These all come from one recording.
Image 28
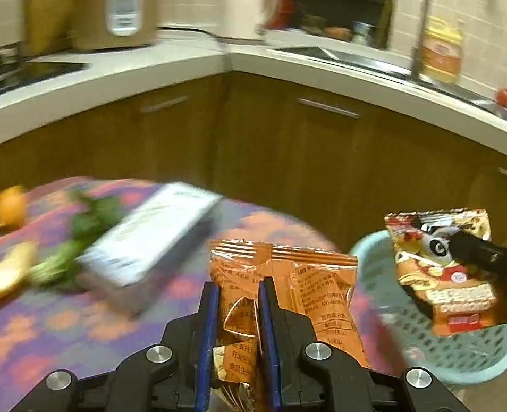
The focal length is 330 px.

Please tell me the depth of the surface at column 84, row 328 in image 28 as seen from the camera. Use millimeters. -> 219 millimetres.
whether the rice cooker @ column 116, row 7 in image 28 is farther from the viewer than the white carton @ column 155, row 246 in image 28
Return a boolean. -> True
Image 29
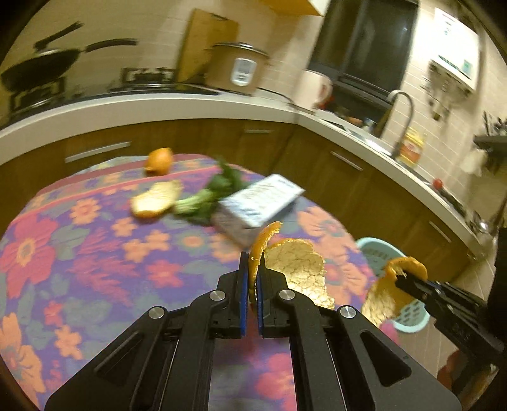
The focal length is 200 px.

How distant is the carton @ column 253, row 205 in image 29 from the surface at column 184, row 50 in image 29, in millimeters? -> 935 millimetres.
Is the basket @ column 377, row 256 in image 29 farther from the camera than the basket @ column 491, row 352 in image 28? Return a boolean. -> True
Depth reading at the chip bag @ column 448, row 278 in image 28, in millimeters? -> 181 millimetres.
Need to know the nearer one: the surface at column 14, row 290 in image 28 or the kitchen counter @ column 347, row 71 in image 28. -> The surface at column 14, row 290 in image 28.
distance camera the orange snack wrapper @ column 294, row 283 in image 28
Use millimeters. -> 130 millimetres.
